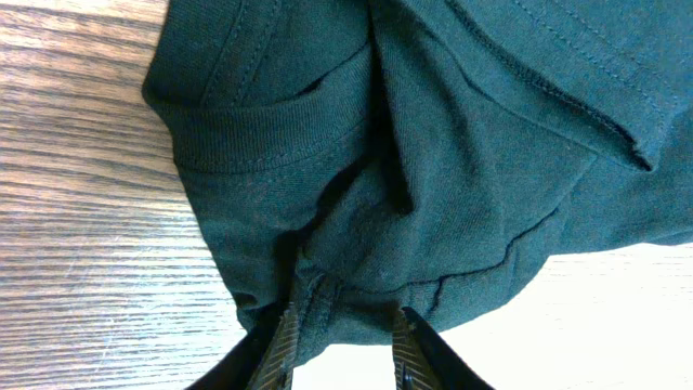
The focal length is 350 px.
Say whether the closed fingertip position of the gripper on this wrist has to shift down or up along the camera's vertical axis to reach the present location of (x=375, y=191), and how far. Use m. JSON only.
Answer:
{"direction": "up", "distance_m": 0.035}

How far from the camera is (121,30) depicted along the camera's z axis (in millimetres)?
101

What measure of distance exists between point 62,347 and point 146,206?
6.0cm

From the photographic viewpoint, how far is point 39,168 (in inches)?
4.12

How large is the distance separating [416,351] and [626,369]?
231mm

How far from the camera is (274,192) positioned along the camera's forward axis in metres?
0.104

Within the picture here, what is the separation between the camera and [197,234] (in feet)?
0.404

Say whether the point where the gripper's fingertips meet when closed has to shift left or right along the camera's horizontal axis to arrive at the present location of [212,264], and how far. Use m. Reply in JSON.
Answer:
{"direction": "left", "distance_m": 0.048}

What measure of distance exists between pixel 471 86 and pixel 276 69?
6.1 cm

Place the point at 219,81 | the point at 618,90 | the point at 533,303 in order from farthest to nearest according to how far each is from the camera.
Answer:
the point at 533,303 → the point at 618,90 → the point at 219,81

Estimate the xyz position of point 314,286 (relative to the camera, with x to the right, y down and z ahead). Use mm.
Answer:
(-10, 26, 103)

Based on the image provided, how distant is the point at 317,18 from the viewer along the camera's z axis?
0.338 ft

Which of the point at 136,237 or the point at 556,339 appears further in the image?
the point at 556,339

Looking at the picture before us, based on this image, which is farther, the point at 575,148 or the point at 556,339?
the point at 556,339

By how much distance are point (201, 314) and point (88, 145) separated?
2.75 inches

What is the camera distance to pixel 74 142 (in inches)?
4.14

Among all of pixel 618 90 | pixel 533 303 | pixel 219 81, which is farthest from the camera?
pixel 533 303

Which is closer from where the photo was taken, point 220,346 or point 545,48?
point 545,48

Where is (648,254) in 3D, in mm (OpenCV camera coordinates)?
(165, 32, 191)

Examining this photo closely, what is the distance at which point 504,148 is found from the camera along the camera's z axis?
4.66 inches

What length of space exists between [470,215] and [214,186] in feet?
0.252

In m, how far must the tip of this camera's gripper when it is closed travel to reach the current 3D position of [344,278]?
0.012

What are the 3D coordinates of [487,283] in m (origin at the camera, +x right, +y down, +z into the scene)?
(0.046, 0.029, 0.116)

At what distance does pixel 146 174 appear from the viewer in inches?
4.46

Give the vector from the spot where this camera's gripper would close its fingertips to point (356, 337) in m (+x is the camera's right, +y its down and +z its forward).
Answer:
(0.004, 0.010, 0.012)

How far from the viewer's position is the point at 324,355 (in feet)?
0.499

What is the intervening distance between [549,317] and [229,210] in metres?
0.174
